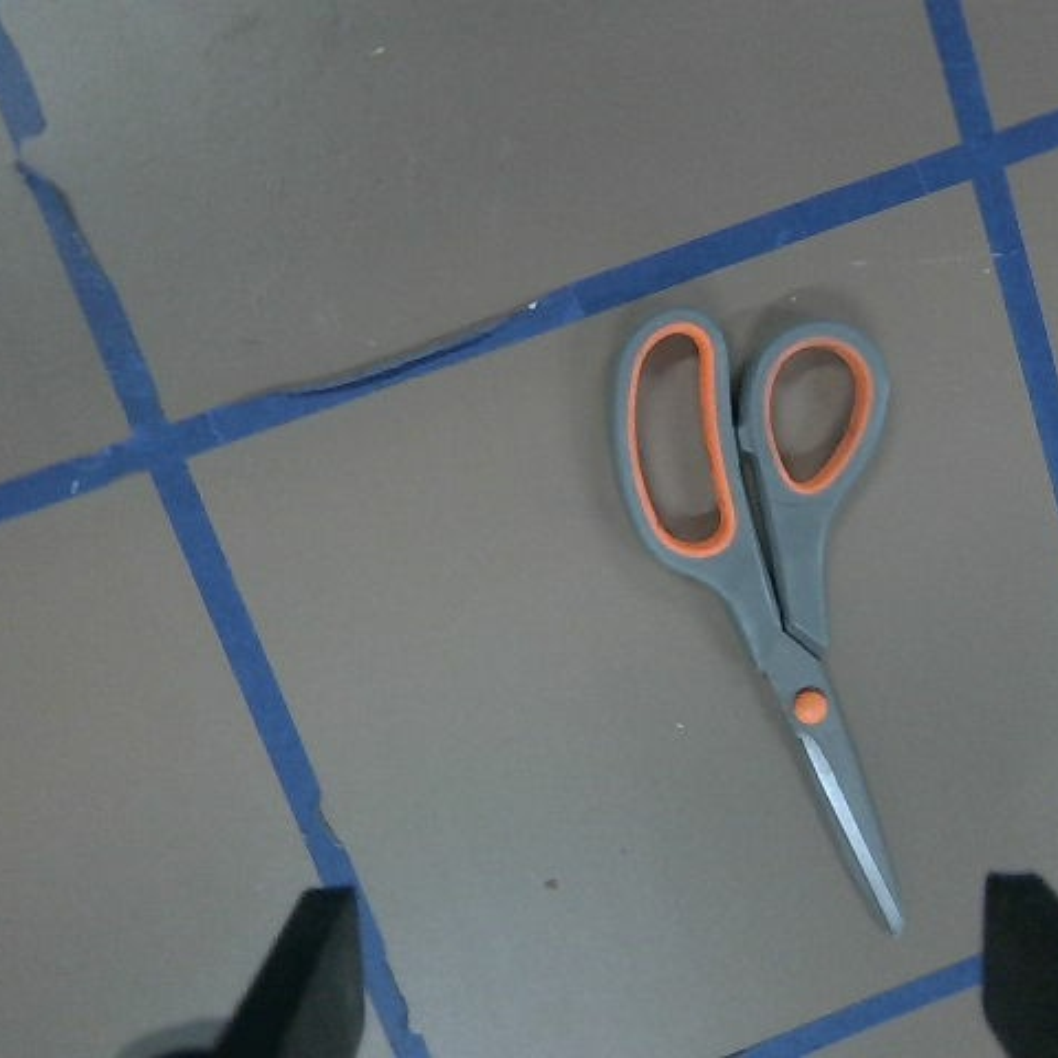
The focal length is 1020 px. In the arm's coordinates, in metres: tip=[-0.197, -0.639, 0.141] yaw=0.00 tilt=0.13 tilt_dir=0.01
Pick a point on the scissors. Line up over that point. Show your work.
Scissors: pixel (768, 578)
Going straight down, the gripper lands at: (573, 687)
Offset right in the picture ≈ 0.055 m
Offset up in the picture ≈ 0.030 m
Picture right, in the arm's axes = (cos(yaw), sin(yaw)) = (cos(0.00), sin(0.00)) = (1.000, 0.000)
Picture up, in the arm's axes = (-sin(yaw), cos(yaw)) = (0.000, 1.000)
Move = offset right × picture right + offset up × picture up = 0.055 × (1.000, 0.000) + 0.030 × (0.000, 1.000) = (0.055, 0.030) m
Goal = tip + move = (-0.197, -0.639) + (0.055, 0.030) = (-0.142, -0.609) m
Distance to move = √(0.055² + 0.030²) = 0.063 m
Lined up to begin with (within 0.02 m)? 0.063 ≥ 0.02, so no
